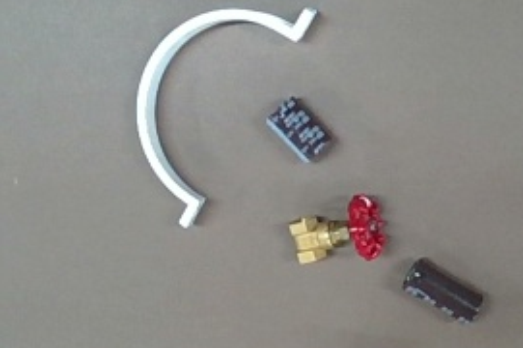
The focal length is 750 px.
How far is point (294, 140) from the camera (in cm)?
58.7
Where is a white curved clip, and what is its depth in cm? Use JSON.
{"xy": [149, 86], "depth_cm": 59.3}
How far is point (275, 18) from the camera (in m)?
0.573
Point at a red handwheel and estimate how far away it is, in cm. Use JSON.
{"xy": [367, 225], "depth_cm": 57.9}
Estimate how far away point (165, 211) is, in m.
0.633
